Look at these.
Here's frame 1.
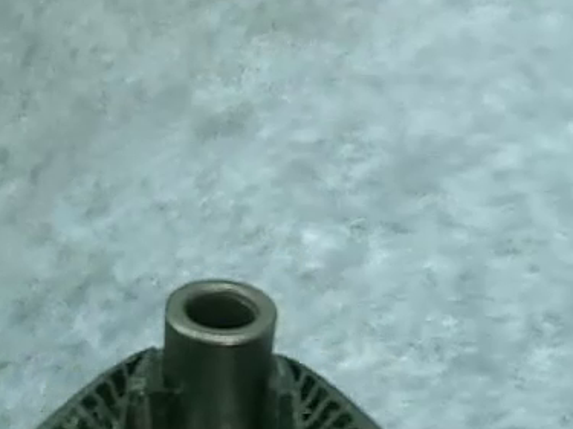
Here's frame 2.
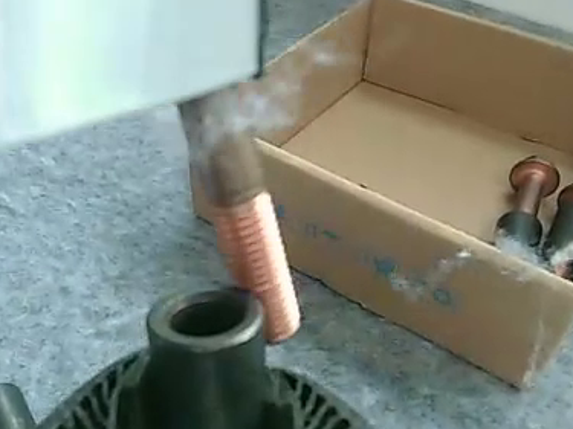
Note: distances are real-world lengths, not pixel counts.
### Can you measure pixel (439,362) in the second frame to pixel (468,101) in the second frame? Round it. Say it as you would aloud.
six inches

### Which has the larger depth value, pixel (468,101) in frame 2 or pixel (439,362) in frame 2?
pixel (468,101) in frame 2

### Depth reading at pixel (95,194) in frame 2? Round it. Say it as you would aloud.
twelve inches

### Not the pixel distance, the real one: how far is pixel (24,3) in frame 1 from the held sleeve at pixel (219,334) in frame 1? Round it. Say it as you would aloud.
six inches

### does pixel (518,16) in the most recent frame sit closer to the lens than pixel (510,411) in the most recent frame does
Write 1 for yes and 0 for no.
0

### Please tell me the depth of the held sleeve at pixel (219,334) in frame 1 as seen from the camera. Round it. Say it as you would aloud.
four inches

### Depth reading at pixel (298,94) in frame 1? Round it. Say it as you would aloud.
seven inches

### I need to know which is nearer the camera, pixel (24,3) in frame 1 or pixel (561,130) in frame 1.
pixel (561,130) in frame 1

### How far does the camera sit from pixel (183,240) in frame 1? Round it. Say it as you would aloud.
seven inches

